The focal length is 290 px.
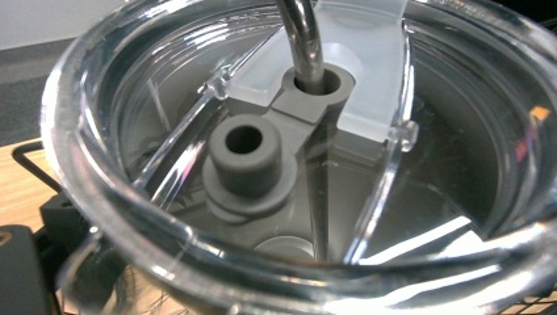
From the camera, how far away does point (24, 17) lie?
3.986 feet

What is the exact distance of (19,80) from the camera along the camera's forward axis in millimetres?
1241

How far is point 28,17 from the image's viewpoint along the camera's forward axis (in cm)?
121.8

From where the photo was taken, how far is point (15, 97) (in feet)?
3.865

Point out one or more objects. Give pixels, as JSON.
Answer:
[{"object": "grey rubber plug", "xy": [246, 154]}, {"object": "metal straw", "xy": [302, 40]}, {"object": "lid", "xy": [92, 197]}]

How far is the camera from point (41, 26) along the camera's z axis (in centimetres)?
126.0

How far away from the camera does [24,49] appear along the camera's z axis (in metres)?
1.295

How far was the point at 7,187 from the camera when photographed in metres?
0.246

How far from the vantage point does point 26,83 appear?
123.6cm
